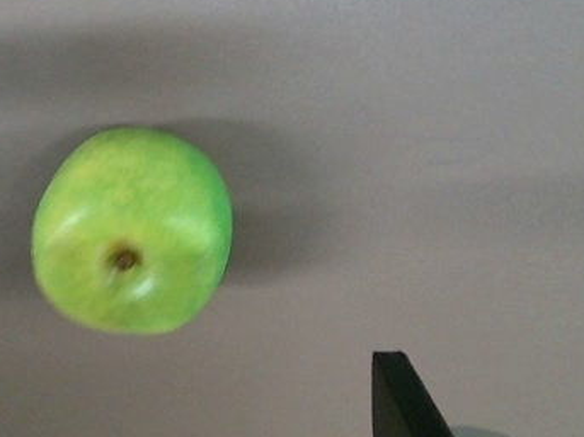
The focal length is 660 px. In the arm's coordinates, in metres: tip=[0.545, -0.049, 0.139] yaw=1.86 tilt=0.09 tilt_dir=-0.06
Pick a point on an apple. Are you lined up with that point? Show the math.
Apple: pixel (130, 230)
Where the gripper would land: (198, 239)
Offset right in the image ~ -0.025 m
Offset up in the image ~ 0.005 m
Image right, in the arm's axes = (cos(yaw), sin(yaw)) = (cos(1.86), sin(1.86)) = (-0.285, 0.958)
Image up, in the arm's axes = (-sin(yaw), cos(yaw)) = (-0.958, -0.285)
Move = offset right * image right + offset up * image up = -0.025 * (-0.285, 0.958) + 0.005 * (-0.958, -0.285) = (0.002, -0.025) m
Goal = tip + move = (0.545, -0.049) + (0.002, -0.025) = (0.547, -0.074) m
Length of the move = sqrt(0.002**2 + (-0.025)**2) = 0.025 m
Lined up (within 0.02 m)? 0.025 >= 0.02, so no
